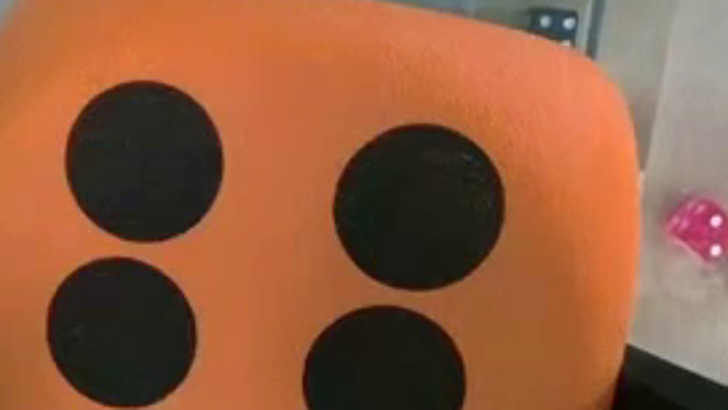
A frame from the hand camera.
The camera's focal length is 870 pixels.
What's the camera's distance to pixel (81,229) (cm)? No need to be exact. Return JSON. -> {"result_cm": 9}
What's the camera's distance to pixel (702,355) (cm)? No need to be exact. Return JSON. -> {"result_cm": 28}
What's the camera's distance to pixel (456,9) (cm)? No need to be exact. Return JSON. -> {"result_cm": 26}
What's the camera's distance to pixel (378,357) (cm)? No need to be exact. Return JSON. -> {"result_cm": 10}
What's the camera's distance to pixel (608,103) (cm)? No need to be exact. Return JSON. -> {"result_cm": 10}
